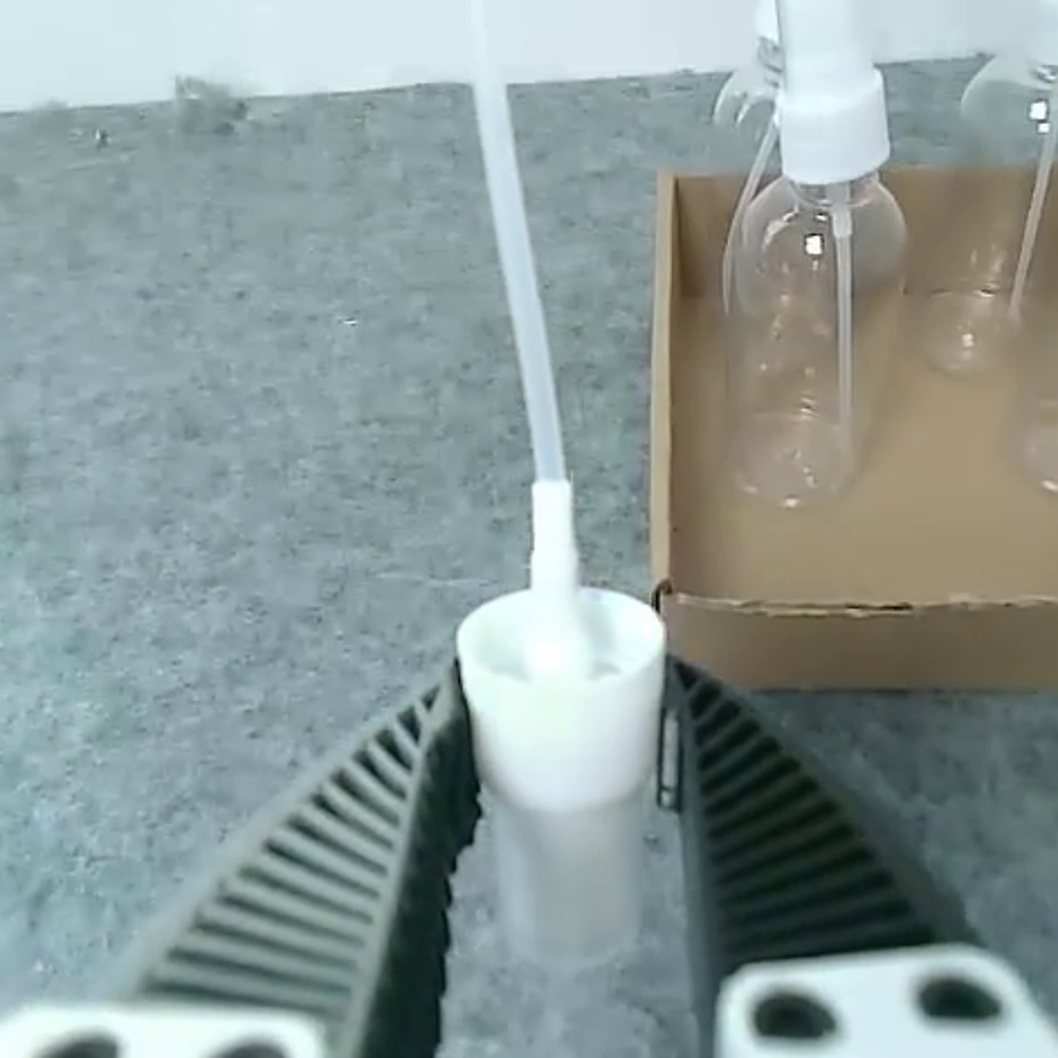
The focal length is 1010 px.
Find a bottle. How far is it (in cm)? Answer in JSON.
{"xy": [818, 257], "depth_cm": 26.2}
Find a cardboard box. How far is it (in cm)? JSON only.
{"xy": [949, 576], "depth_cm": 31.0}
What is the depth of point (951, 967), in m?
0.076
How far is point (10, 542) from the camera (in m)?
0.325
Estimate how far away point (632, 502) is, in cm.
32.6
